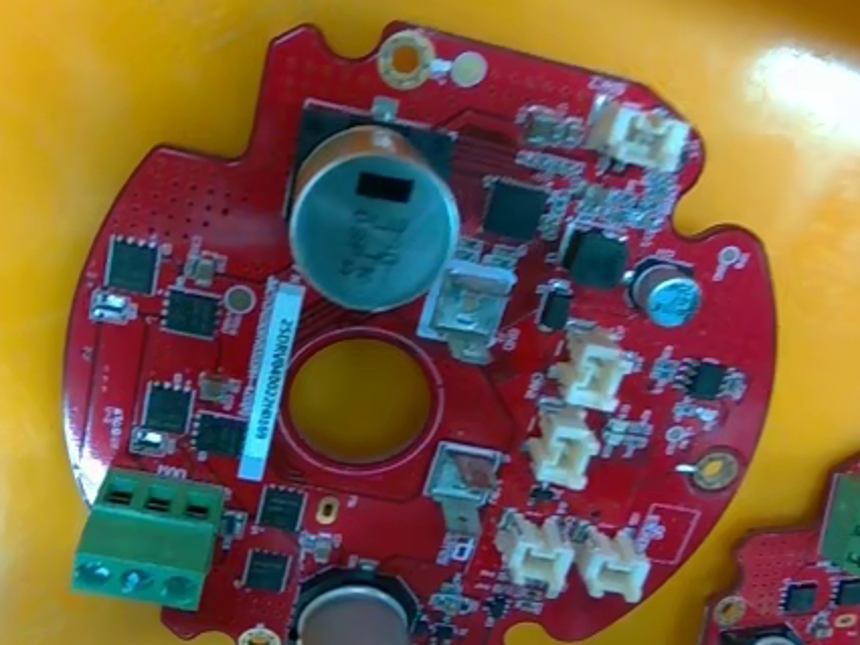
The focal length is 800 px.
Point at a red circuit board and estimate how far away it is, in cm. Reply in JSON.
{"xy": [241, 221], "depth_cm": 9.3}
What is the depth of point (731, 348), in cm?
10.2
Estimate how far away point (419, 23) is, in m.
0.092
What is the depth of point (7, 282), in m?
0.096
